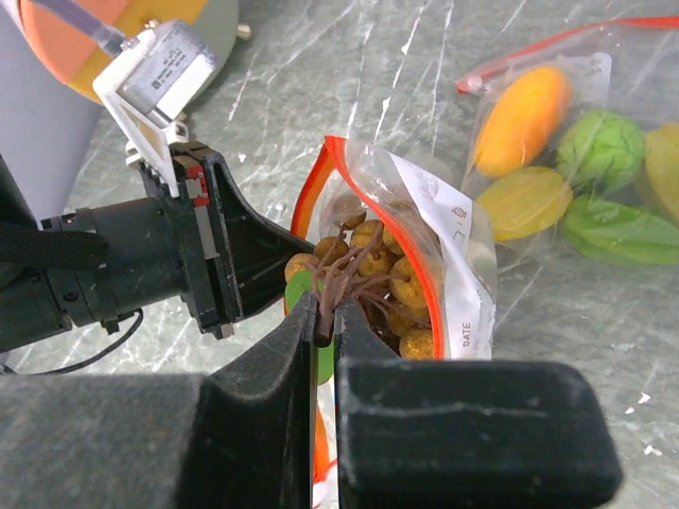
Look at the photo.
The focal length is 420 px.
The orange-yellow toy fruit seen at (532, 108): which way does the brown ball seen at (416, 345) have to move to get there, right or left?
a: right
b: left
-> a
Relative to where the orange-yellow toy fruit seen at (532, 108) is, is the brown ball closer to the lens or farther from it?
a: closer
b: farther
-> a
The brown ball remains still. In the picture, must the orange-yellow toy fruit seen at (532, 108) travel down or up to get to it?
a: up
b: down
-> b
So the gripper opens to 4 cm. Is the orange-yellow toy fruit seen at (532, 108) too wide for it?
a: No
b: Yes
-> b
